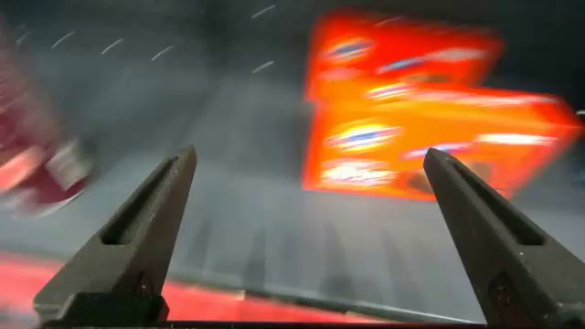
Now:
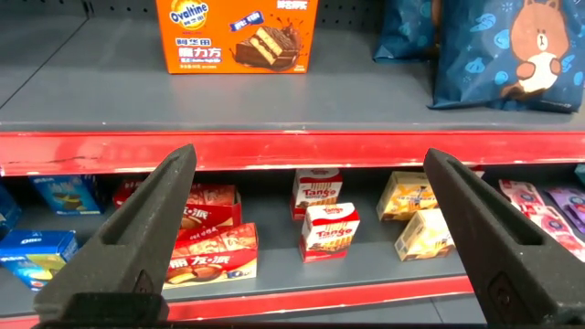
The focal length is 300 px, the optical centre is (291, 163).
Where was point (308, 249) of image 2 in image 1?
out of view
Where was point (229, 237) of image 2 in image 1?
out of view
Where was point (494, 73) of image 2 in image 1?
out of view
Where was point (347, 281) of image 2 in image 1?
out of view
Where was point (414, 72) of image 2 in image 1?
out of view
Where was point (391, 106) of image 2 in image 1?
out of view
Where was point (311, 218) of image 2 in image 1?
out of view
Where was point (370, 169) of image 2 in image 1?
hidden
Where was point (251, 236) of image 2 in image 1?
out of view
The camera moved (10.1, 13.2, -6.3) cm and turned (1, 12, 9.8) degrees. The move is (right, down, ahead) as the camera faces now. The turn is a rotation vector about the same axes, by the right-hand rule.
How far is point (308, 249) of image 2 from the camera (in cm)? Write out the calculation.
Match in image 1: out of view, so can't triangulate
Depth by eye ≈ 57.9 cm
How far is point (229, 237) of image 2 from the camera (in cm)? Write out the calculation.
Match in image 1: out of view, so can't triangulate
Depth by eye ≈ 51.3 cm
